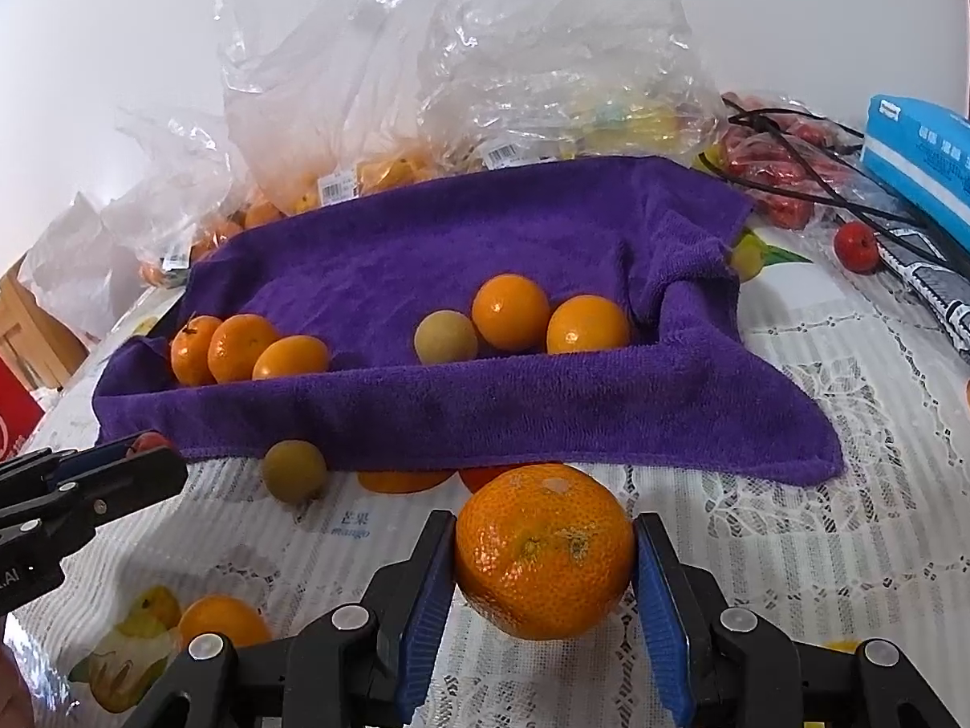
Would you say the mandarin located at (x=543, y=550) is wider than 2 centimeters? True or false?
True.

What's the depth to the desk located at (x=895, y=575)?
11.3 centimeters.

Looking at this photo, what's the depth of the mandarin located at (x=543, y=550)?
9.9 centimeters.

